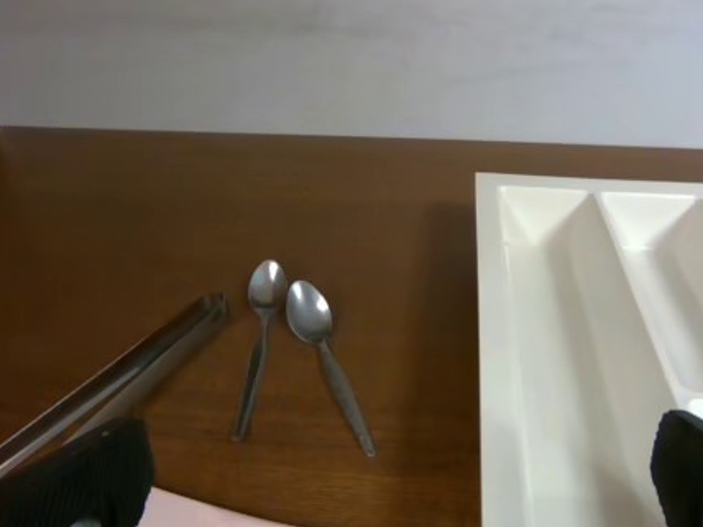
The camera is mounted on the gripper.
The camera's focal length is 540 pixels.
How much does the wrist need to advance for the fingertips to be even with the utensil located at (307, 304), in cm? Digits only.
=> 22.7
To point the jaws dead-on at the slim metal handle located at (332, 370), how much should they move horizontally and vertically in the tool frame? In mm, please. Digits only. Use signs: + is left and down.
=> (+45, +136)
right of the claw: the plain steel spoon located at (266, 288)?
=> No.
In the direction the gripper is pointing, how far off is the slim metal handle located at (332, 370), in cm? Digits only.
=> 19.3
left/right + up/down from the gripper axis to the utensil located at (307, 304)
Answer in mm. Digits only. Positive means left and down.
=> (+64, +110)
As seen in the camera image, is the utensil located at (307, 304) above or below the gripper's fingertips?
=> Above.
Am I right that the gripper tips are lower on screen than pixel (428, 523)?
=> No.
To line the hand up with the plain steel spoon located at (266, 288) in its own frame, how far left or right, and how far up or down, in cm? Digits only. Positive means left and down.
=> (+9.8, +11.5)
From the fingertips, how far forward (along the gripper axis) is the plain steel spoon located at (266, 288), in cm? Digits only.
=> 25.7
